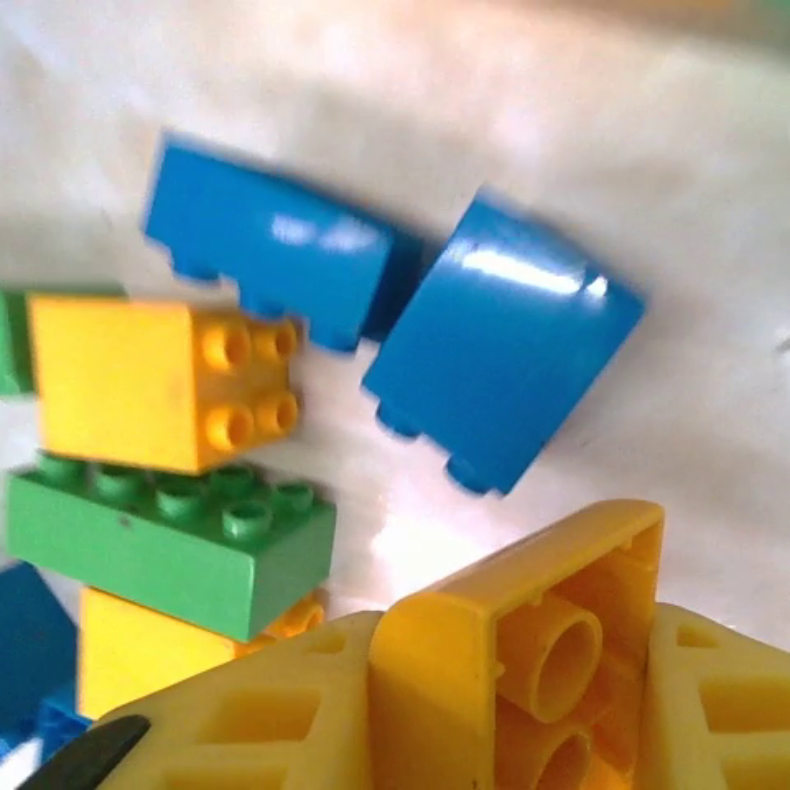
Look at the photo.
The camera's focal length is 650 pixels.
Would the yellow lego @ column 155, row 385 turn out too wide for fingers spreading to 0.054 m?
no
Relative to the yellow lego @ column 155, row 385, how far left/right, up/down and forward/back is the green brick @ column 218, row 550, using the camera's directions?
0.01 m right, 0.03 m down and 0.00 m forward
